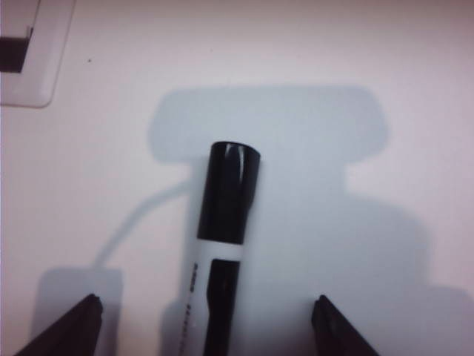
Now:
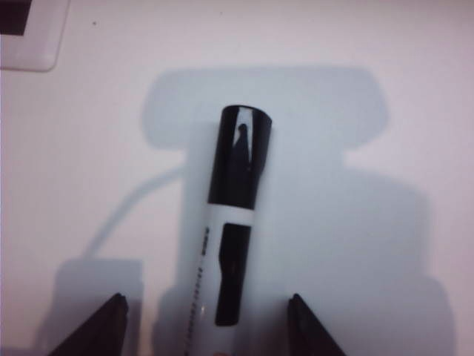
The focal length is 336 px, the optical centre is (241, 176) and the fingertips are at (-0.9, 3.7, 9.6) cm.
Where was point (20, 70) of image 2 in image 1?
[17, 106]
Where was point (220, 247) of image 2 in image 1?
[208, 283]
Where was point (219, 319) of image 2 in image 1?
[207, 354]
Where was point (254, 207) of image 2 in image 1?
[243, 242]
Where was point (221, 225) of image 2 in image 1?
[210, 261]
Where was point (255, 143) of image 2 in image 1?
[244, 179]
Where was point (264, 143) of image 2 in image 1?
[252, 179]
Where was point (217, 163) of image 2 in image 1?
[206, 199]
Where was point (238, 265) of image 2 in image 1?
[226, 302]
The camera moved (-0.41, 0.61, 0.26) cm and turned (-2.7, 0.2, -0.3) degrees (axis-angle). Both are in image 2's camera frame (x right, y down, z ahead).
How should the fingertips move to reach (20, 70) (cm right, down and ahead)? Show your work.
Match in image 1: (17, 106)
Lens distortion: small
With the camera's turn undone = (17, 106) rotated by (2.7, -0.2, 0.3) degrees = (13, 88)
Disparity in y = 88 - 70 = 18 px
Pixels from centre = 88 - 176 = -88 px
Depth = (focal length * move down - pixels from centre * move ahead) / disparity = (336 * 0.61 - (-88) * 0.26) / 18 = (204.96 - (-22.88)) / 18 = 227.84 / 18 = 12.7 cm
Right of the camera = (x - centre x) * depth / focal length = (20 - 241) * 12.7 / 336 = -8.4 cm
Down from the camera = (y - centre y) * depth / focal length = (70 - 176) * 12.7 / 336 = -4.0 cm
From the fingertips = (right, down, depth) - fingertips = (-8.4, -4.0, 12.7) - (-0.9, 3.7, 9.6) = (-7.5, -7.7, 3.1) cm
Would closing now pinch that exact spot? no
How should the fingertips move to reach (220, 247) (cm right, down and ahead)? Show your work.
Match in image 1: (208, 283)
Lens distortion: small
With the camera's turn undone = (208, 283) rotated by (2.7, -0.2, 0.3) degrees = (207, 266)
Disparity in y = 266 - 247 = 19 px
Pixels from centre = 266 - 176 = 90 px
Depth = (focal length * move down - pixels from centre * move ahead) / disparity = (336 * 0.61 - 90 * 0.26) / 19 = (204.96 - 23.4) / 19 = 181.56 / 19 = 9.6 cm
Right of the camera = (x - centre x) * depth / focal length = (220 - 241) * 9.6 / 336 = -0.6 cm
Down from the camera = (y - centre y) * depth / focal length = (247 - 176) * 9.6 / 336 = 2.0 cm
From the fingertips = (right, down, depth) - fingertips = (-0.6, 2.0, 9.6) - (-0.9, 3.7, 9.6) = (0.3, -1.7, 0.0) cm
Would closing now pinch that exact spot? maybe
